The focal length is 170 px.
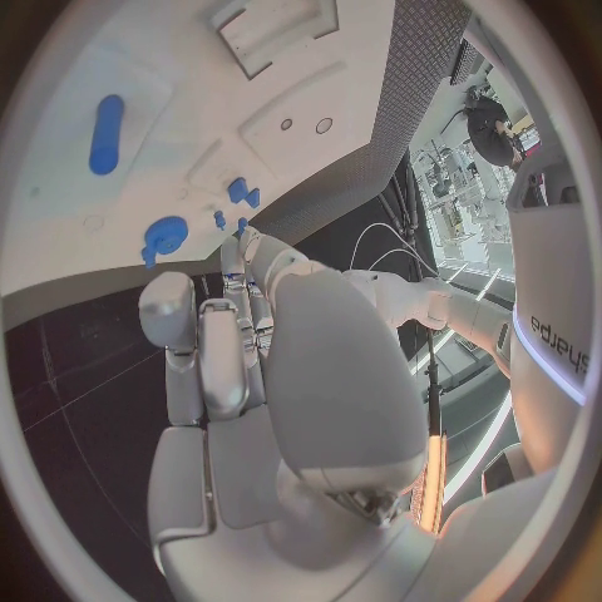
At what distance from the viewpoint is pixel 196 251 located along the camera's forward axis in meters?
0.299

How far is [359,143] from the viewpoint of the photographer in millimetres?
224

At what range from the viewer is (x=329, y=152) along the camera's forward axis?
0.220 meters

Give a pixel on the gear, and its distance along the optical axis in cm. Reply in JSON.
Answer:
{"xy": [163, 235], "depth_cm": 17.3}

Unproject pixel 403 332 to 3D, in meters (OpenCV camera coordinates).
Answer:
(0.793, 0.194, 1.109)

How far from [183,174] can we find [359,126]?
0.229 m

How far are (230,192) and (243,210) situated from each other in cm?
8.3

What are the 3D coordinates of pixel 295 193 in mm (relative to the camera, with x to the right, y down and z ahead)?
(-2, -167, 309)

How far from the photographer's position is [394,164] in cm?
35.5

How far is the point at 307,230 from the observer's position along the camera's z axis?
0.622m

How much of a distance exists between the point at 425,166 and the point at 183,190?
151.99 inches

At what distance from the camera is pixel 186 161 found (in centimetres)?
11.9

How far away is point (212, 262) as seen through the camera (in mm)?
411

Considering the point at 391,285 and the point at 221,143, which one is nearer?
the point at 221,143

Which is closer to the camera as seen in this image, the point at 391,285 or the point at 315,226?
the point at 391,285

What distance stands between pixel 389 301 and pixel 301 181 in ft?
0.852

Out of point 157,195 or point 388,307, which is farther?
point 388,307

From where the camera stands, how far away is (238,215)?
0.271 meters

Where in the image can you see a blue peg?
(107, 132)
